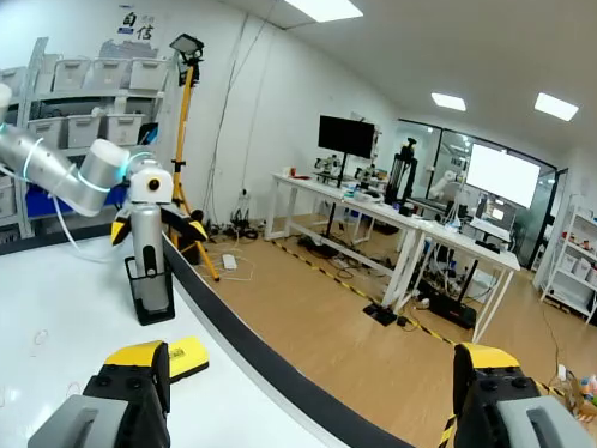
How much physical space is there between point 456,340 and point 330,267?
1.375 metres

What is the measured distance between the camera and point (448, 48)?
1.989 meters

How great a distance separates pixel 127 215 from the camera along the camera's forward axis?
0.363 m

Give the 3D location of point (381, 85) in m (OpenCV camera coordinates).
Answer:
(1.545, -2.674, 4.129)

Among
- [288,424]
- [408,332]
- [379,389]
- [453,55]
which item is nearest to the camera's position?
[288,424]

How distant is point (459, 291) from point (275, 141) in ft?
9.305

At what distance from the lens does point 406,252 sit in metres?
1.716

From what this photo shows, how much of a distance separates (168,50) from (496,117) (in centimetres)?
508.8

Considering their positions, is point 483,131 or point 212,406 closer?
point 212,406

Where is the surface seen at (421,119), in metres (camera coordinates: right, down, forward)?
(2.831, -2.506, 5.064)

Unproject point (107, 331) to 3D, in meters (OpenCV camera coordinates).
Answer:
(-0.326, 0.172, 0.306)

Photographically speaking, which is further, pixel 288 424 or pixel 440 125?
pixel 440 125

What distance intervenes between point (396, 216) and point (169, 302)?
5.583ft

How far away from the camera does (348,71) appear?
3693 mm

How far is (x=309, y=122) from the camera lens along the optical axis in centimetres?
347.1

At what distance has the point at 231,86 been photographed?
246.3 cm

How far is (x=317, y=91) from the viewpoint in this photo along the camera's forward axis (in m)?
3.374

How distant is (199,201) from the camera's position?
2.647m

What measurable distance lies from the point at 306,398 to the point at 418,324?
1.785 metres

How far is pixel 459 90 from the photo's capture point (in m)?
2.994

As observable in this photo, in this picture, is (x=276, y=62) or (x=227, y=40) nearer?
(x=227, y=40)

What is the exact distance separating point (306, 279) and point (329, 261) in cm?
48.4

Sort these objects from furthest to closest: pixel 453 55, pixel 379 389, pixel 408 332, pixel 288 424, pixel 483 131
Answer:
pixel 483 131 → pixel 453 55 → pixel 408 332 → pixel 379 389 → pixel 288 424
